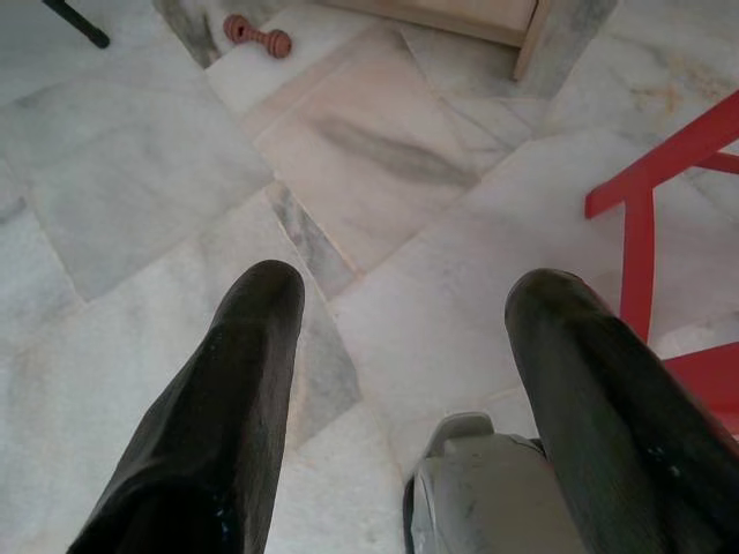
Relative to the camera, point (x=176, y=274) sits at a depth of 64 cm.
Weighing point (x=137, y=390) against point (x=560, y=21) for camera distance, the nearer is point (x=137, y=390).
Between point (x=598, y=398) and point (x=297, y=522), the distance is 56 cm.
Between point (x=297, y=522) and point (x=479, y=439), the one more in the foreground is point (x=479, y=439).
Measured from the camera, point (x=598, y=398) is 7 cm away.
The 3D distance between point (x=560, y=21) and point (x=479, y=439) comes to 72 cm.
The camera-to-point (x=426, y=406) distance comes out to 58 cm.
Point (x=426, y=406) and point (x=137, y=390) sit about 37 cm from each other.
